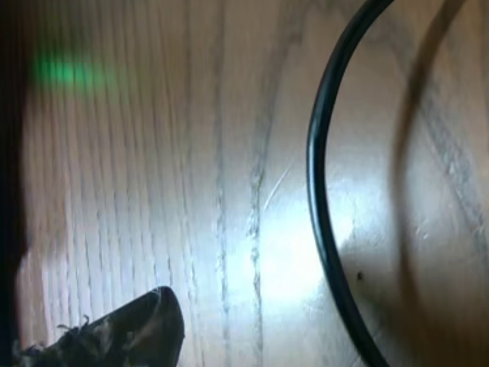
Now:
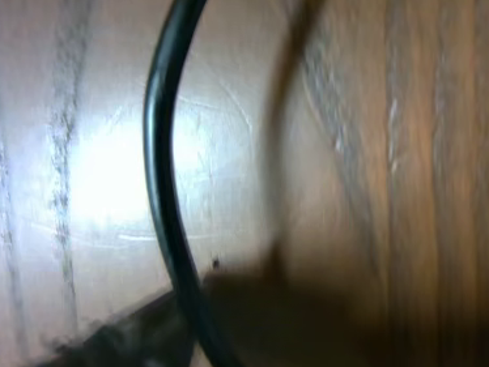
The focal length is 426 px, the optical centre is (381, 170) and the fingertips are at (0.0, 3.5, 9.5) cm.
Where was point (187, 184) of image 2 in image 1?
[338, 213]
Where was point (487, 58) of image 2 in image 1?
out of view
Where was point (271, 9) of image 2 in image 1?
[393, 74]
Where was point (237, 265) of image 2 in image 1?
[376, 277]
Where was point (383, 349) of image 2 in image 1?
out of view
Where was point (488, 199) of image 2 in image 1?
out of view
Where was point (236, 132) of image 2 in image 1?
[372, 168]
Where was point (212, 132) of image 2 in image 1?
[354, 170]
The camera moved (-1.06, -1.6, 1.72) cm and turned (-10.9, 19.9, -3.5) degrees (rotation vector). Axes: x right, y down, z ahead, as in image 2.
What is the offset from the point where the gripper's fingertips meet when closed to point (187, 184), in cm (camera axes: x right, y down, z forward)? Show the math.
Match in image 1: (338, 213)
Lens distortion: small
Corrected for the turn = (338, 213) rotated by (10.9, -19.9, 3.5) degrees = (176, 123)
Shift in y = 123 − 184 = -61 px
Pixels from centre = 123 − 170 = -47 px
Depth = (focal length × move down − pixels from centre × move ahead) / shift = (426 × (-1.6) − (-47) × 1.72) / (-61) = (-681.6 − (-80.84)) / (-61) = -600.76 / (-61) = 9.8 cm
Right of the camera = (x − centre x) × depth / focal length = (187 − 381) × 9.8 / 426 = -4.5 cm
Down from the camera = (y − centre y) × depth / focal length = (184 − 170) × 9.8 / 426 = 0.3 cm
Offset = (right, down, depth) − fingertips = (-4.5, 0.3, 9.8) − (0.0, 3.5, 9.5) = (-4.5, -3.2, 0.3) cm
If I closed now, would that point be between the fingertips? no
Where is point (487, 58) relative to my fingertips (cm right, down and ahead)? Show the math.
Match in image 1: out of view, so can't triangulate
Depth ≈ 9.0 cm
Right of the camera = (x − centre x) × depth / focal length = (487 − 381) × 9.0 / 426 = 2.2 cm
Down from the camera = (y − centre y) × depth / focal length = (58 − 170) × 9.0 / 426 = -2.4 cm
Offset = (right, down, depth) − fingertips = (2.2, -2.4, 9.0) − (0.0, 3.5, 9.5) = (2.2, -5.9, -0.5) cm
If I closed now, would that point be between the fingertips? no
